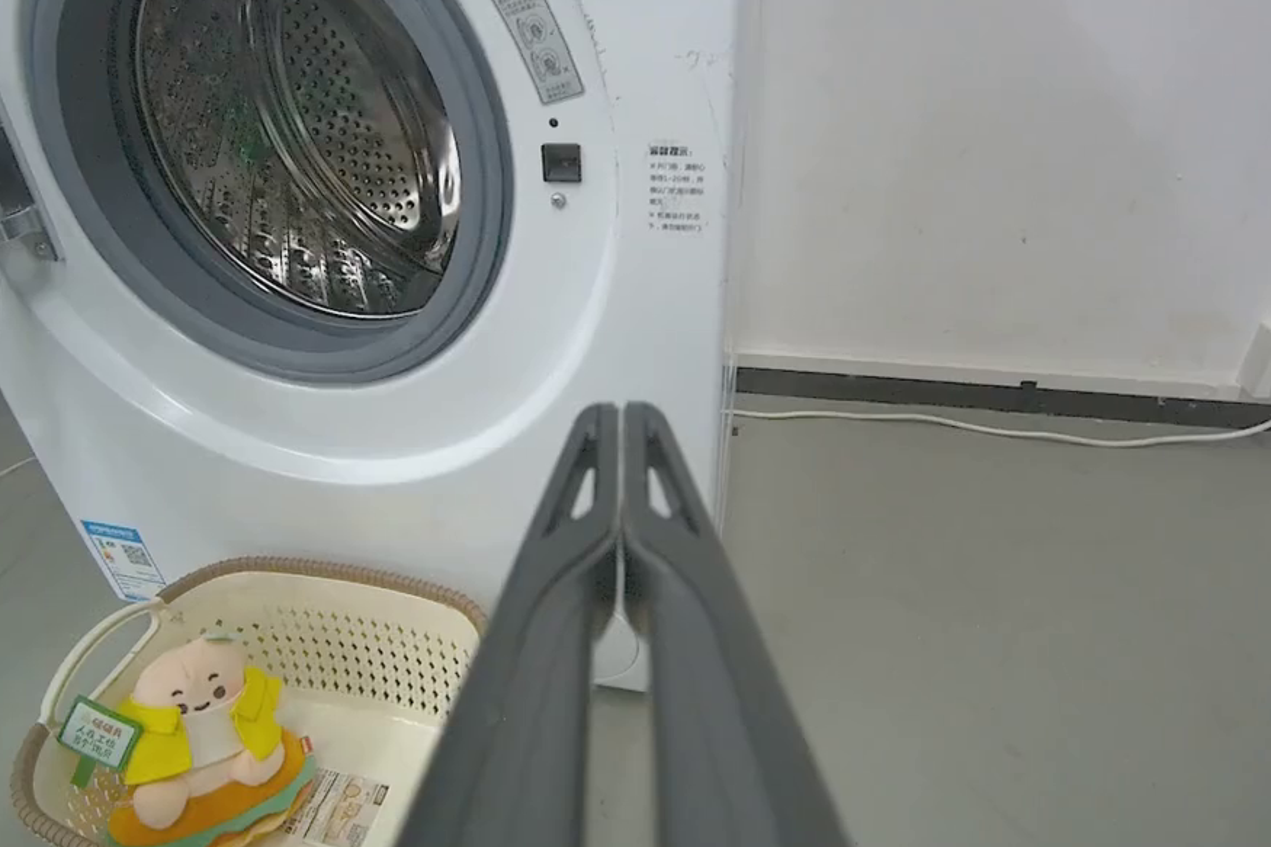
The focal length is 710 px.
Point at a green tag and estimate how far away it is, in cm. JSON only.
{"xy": [100, 735], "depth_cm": 47.9}
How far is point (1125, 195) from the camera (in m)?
0.80
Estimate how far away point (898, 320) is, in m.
0.93
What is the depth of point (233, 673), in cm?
52.7
